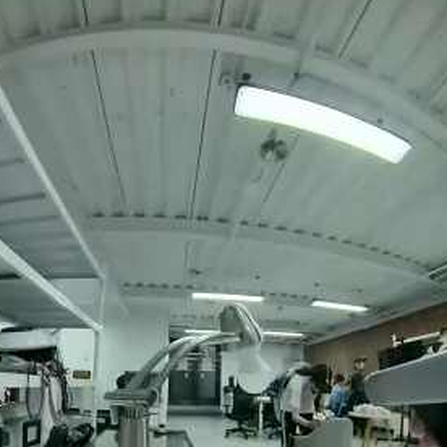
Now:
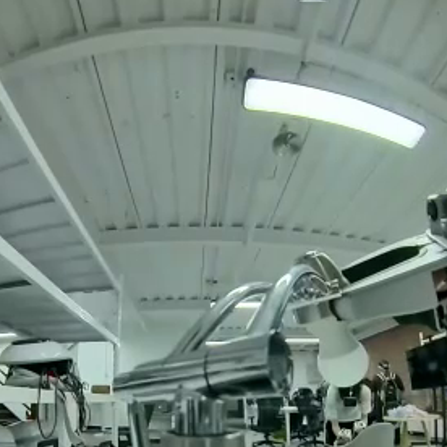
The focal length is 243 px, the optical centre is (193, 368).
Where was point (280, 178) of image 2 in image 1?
[266, 181]
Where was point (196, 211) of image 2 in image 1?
[183, 204]
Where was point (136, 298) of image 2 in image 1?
[119, 284]
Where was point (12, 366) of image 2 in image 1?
[1, 353]
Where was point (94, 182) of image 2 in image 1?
[84, 170]
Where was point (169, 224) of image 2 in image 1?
[155, 214]
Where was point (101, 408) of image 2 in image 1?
[81, 392]
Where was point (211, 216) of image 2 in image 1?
[197, 210]
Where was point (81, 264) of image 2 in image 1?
[67, 254]
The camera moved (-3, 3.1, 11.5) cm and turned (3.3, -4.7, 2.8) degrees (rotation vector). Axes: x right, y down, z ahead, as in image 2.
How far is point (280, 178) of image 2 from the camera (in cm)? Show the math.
Same point in image 1: (266, 181)
Lens distortion: too large to triangulate
Depth by eye ≈ 174.7 cm
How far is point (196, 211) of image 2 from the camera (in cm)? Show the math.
Same point in image 1: (183, 204)
Lens distortion: too large to triangulate
Depth by eye ≈ 221.0 cm
